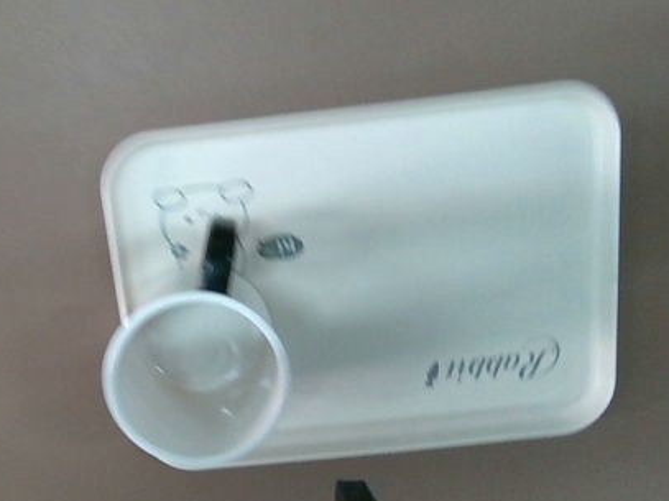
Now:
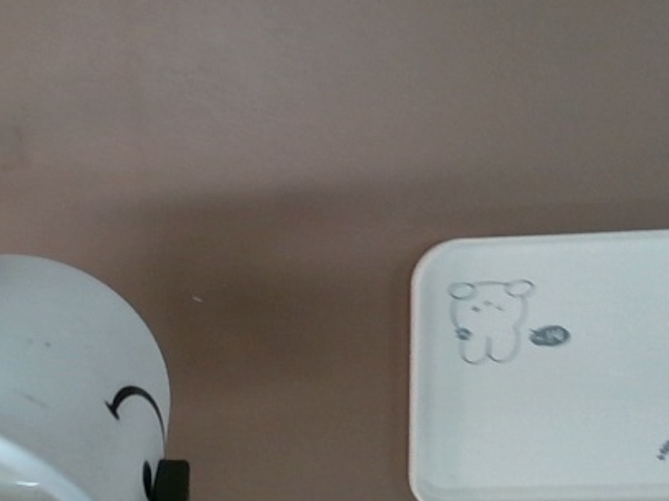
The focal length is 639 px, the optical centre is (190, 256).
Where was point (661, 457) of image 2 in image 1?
[429, 383]
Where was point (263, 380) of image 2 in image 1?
out of view
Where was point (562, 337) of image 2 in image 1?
[295, 247]
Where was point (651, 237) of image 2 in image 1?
[379, 118]
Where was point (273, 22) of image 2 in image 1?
out of view
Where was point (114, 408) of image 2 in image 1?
moved
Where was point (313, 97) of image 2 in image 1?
out of view
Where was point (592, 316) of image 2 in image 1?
[325, 218]
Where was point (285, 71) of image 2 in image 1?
out of view
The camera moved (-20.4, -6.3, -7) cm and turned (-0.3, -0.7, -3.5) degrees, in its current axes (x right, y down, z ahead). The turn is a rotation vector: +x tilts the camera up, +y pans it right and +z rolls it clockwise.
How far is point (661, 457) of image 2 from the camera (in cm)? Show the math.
Match in image 1: (429, 383)
Lens distortion: small
With the camera's turn undone = (429, 383) rotated by (0.3, 0.7, 3.5) degrees = (430, 395)
Shift in x = 430 − 661 = -231 px
Pixels from centre = 430 − 190 = 240 px
Depth = (focal length × move right − pixels from centre × move ahead) / shift = (639 × (-20.4) − 240 × (-7)) / (-231) = (-13035.6 − (-1680)) / (-231) = -11355.6 / (-231) = 49.2 cm
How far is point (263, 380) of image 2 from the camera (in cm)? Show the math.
Match in image 1: out of view, so can't triangulate
Depth by eye ≈ 48.5 cm
